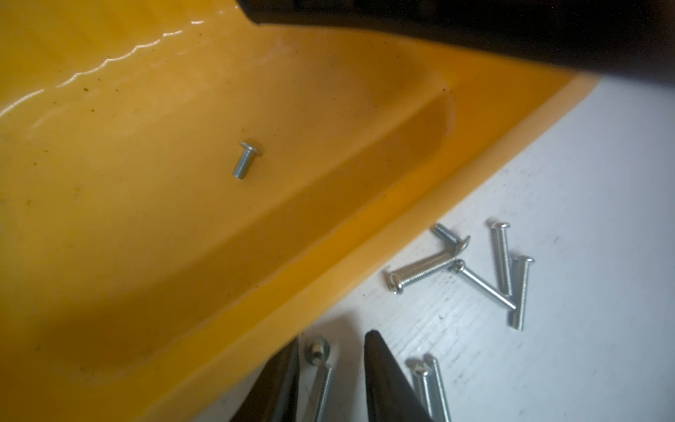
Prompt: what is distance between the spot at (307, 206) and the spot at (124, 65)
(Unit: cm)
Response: 12.0 centimetres

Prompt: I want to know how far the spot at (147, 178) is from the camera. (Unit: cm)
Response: 11.1 centimetres

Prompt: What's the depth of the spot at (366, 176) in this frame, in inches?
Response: 4.7 inches

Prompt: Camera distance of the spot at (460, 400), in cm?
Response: 10.0 centimetres

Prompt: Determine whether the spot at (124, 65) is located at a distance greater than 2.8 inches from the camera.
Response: yes

